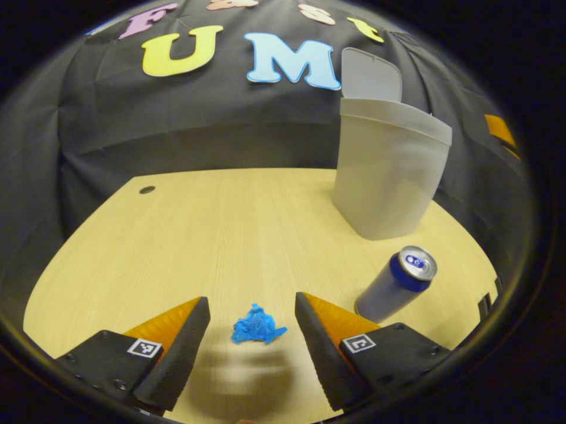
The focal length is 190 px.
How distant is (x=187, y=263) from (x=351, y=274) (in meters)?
0.276

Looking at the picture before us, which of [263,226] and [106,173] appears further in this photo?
[106,173]

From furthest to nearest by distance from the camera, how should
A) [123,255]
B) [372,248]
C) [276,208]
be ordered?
[276,208]
[372,248]
[123,255]

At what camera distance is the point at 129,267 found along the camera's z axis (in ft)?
0.761

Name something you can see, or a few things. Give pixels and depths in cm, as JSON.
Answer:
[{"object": "light wooden table", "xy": [201, 235], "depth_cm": 33.4}, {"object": "blue crumpled paper", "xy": [255, 325], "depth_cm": 18.5}, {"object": "grey bin", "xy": [386, 168], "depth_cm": 30.6}]

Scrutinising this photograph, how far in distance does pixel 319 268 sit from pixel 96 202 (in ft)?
3.217

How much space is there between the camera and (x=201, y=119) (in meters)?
0.545

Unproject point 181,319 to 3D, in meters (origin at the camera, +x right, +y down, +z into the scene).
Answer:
(-0.061, 0.080, 0.090)

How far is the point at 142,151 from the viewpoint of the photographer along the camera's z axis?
542 mm

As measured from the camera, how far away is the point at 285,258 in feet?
1.016

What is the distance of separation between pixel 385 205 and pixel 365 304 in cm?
21.7

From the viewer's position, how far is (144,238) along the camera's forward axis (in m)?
0.301

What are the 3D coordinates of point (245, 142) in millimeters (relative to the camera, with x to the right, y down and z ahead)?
(-127, -288, 636)

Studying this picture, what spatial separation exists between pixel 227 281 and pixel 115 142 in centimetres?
74.6

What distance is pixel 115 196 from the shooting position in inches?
17.19

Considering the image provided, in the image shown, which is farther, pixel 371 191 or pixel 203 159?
pixel 203 159

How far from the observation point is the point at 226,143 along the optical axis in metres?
0.621

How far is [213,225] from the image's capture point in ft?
1.209
